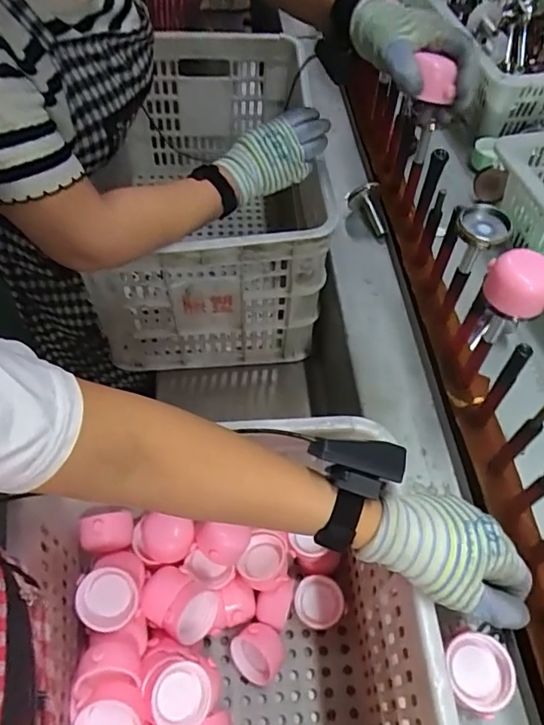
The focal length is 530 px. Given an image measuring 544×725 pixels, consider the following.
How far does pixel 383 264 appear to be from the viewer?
757mm

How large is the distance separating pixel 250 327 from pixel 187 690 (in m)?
0.47

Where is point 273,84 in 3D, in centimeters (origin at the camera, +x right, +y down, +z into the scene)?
(0.3, -49.5, 94.6)

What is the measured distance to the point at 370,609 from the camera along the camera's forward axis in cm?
56.3

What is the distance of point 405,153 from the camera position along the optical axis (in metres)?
0.92

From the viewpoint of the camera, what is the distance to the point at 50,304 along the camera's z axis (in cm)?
84.6

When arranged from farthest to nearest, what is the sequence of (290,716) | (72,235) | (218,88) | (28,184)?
(218,88) → (290,716) → (72,235) → (28,184)

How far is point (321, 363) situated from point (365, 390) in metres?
0.18

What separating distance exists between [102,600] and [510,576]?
0.37 m

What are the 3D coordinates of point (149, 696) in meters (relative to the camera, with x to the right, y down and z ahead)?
(-0.113, 0.309, 0.491)

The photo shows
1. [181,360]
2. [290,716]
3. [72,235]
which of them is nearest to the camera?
[72,235]

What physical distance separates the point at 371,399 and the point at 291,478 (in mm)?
290

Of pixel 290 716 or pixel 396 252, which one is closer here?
pixel 290 716

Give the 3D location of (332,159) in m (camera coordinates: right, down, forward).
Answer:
(0.120, -0.400, 1.047)

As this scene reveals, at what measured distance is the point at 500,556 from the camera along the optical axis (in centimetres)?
40.2

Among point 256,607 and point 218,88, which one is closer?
point 256,607

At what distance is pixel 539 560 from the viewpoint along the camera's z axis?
19.74 inches

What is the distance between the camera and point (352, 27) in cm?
52.1

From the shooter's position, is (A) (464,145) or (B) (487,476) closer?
(B) (487,476)

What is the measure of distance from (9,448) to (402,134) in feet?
2.64

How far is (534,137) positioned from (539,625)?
599 millimetres

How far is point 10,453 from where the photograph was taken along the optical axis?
28.7 centimetres

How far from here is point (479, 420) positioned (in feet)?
1.97
